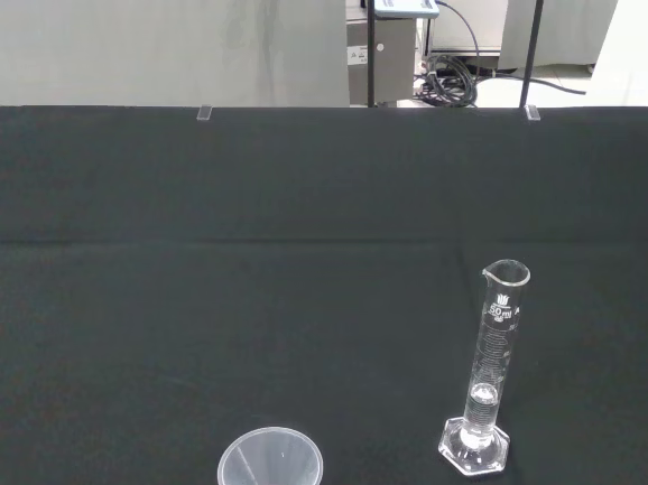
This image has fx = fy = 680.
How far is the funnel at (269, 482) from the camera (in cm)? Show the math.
Actual size: about 6.1 cm
Endpoints: (218, 482), (320, 482)
Size in pixels = 320 - 218 = 102 px
Depth = focal length * actual size / size in pixels = 680 * 6.1 / 102 = 40.7 cm
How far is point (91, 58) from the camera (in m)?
1.974
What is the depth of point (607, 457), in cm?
59.0
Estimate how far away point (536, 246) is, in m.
0.812
